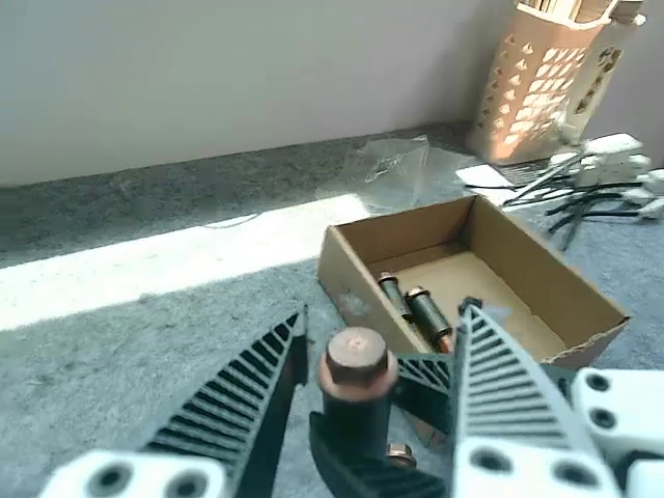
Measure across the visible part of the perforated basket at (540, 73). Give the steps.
True span ~ 15.9 cm
Edge pixels: (500, 164), (558, 23)
Span in pixels = sqrt((558 - 500)**2 + (164 - 23)**2) = 152 px
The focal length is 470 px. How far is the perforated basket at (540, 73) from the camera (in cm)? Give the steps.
Distance from the camera = focal length * true span / span in pixels = 470 * 15.9 / 152 = 49.2 cm
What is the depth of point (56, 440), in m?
0.243
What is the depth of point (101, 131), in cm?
42.2
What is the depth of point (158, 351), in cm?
29.5
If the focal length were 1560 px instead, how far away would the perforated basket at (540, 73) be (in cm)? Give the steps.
Distance from the camera = focal length * true span / span in pixels = 1560 * 15.9 / 152 = 163.2 cm
